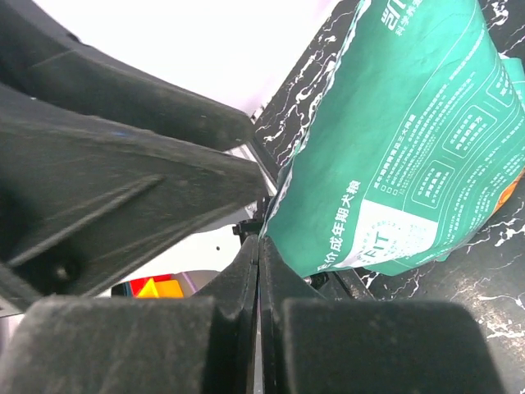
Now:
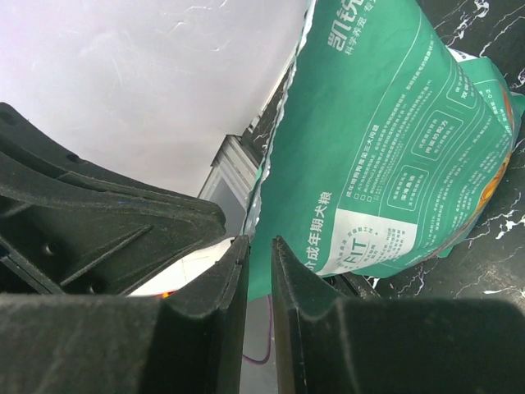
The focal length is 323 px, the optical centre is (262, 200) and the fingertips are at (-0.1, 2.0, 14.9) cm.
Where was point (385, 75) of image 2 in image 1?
[431, 61]
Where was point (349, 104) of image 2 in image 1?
[391, 89]
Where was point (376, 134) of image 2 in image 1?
[412, 124]
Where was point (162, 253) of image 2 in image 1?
[173, 220]
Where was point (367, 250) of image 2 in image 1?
[388, 245]
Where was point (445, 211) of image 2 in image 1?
[465, 211]
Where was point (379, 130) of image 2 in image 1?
[415, 121]
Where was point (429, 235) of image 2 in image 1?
[448, 235]
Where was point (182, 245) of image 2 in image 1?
[205, 210]
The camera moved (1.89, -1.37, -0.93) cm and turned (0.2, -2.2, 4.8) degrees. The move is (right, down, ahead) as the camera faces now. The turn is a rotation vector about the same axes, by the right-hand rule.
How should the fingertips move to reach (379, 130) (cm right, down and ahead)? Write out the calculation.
Same point in image 1: (415, 121)
Lens distortion: small
With the camera's turn undone = (415, 121) rotated by (-0.2, 2.2, -4.8) degrees = (423, 107)
Disparity in x = 423 - 379 = 44 px
Pixels from centre = 423 - 262 = 161 px
Depth = (focal length * move right - pixels from centre * move ahead) / disparity = (323 * 1.89 - 161 * (-0.93)) / 44 = (610.47 - (-149.73)) / 44 = 760.2 / 44 = 17.3 cm
Right of the camera = (x - centre x) * depth / focal length = (379 - 262) * 17.3 / 323 = 6.3 cm
Down from the camera = (y - centre y) * depth / focal length = (130 - 200) * 17.3 / 323 = -3.7 cm
Offset = (right, down, depth) - fingertips = (6.3, -3.7, 17.3) - (-0.1, 2.0, 14.9) = (6.4, -5.7, 2.4) cm
Is that point where the fingertips would close? no
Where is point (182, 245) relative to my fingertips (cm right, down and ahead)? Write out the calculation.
Same point in image 1: (205, 210)
Lens distortion: small
With the camera's turn undone = (205, 210) rotated by (-0.2, 2.2, -4.8) degrees = (219, 215)
Disparity in x = 219 - 182 = 37 px
Pixels from centre = 219 - 262 = -43 px
Depth = (focal length * move right - pixels from centre * move ahead) / disparity = (323 * 1.89 - (-43) * (-0.93)) / 37 = (610.47 - 39.99) / 37 = 570.48 / 37 = 15.4 cm
Right of the camera = (x - centre x) * depth / focal length = (182 - 262) * 15.4 / 323 = -3.8 cm
Down from the camera = (y - centre y) * depth / focal length = (245 - 200) * 15.4 / 323 = 2.1 cm
Offset = (right, down, depth) - fingertips = (-3.8, 2.1, 15.4) - (-0.1, 2.0, 14.9) = (-3.7, 0.1, 0.5) cm
Is that point where the fingertips would close? maybe
